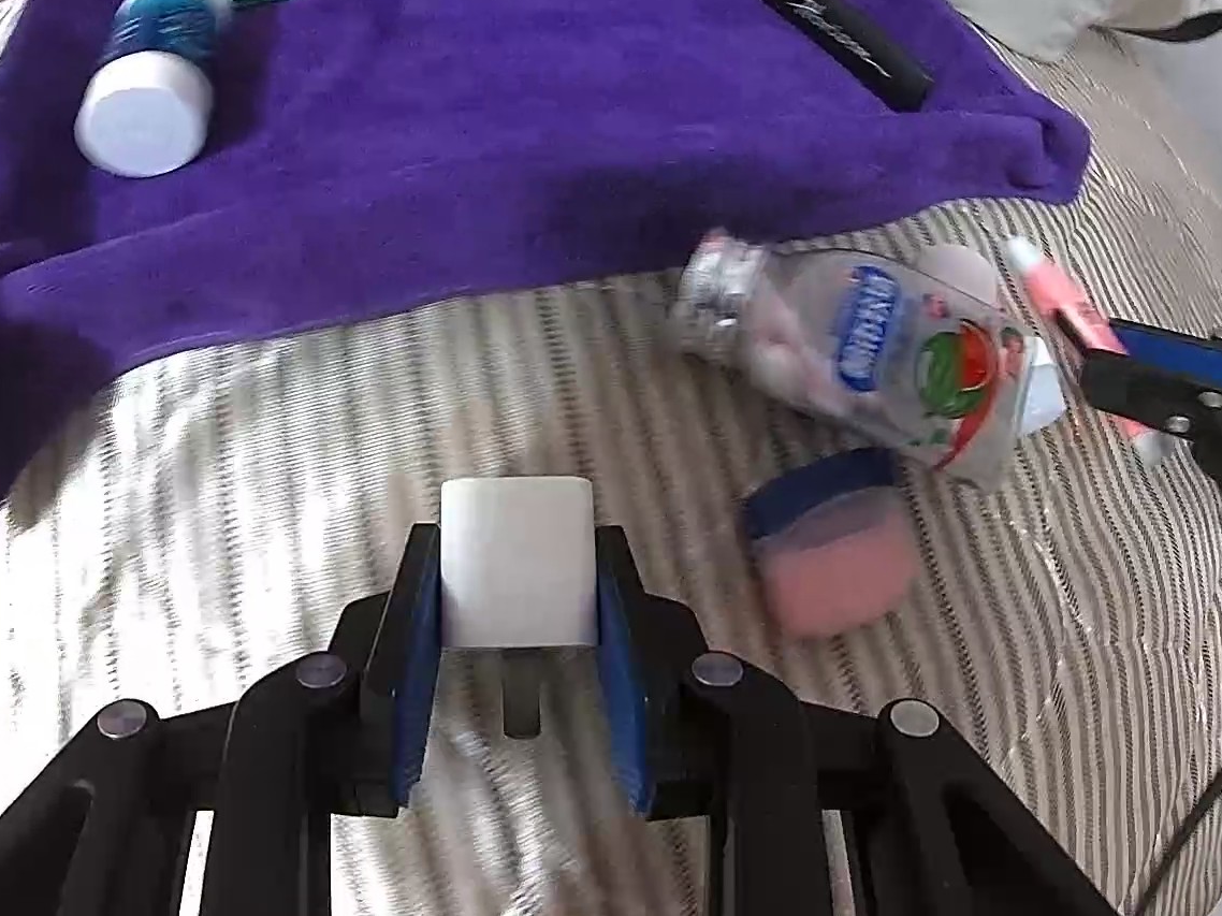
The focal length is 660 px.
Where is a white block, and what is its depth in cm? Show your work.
Pixel: (515, 540)
Opposite edges: (516, 478), (519, 647)
Size in the image = √((519 − 516)² + (647 − 478)²) = 169 px
Real size ≈ 2.7 cm
Distance from the camera = focal length × real size / size in the image = 660 × 2.7 / 169 = 10.5 cm
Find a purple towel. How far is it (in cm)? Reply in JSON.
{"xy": [510, 80], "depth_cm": 18.5}
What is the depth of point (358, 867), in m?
0.103
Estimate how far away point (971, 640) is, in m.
0.125
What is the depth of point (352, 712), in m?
0.072
